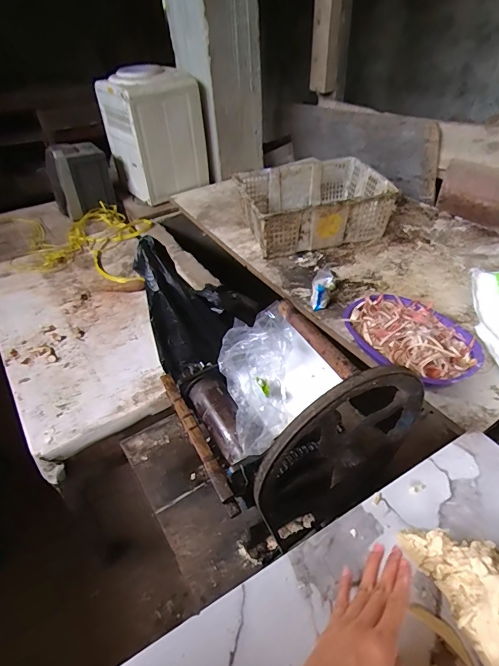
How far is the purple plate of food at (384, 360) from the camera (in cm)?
88.8
